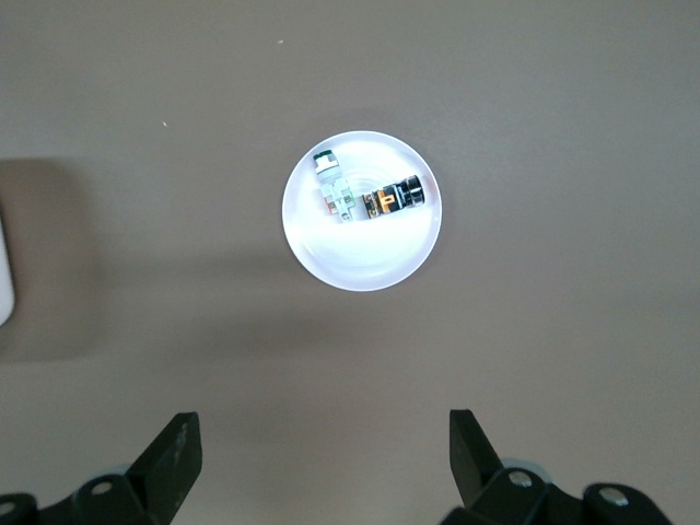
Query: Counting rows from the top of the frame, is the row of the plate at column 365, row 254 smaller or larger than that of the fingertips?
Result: smaller
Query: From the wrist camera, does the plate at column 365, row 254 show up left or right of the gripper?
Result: right
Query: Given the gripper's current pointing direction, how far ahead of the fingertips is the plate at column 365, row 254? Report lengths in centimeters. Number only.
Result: 35.6
